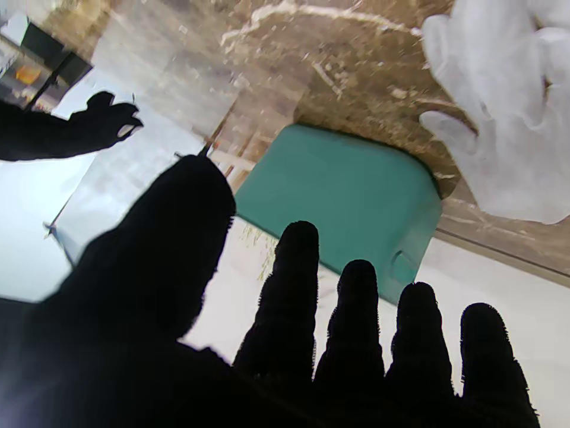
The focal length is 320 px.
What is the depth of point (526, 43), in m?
0.16
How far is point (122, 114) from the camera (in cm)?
29.6
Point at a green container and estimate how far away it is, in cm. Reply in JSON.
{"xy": [329, 179], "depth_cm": 36.3}
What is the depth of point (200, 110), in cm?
62.1
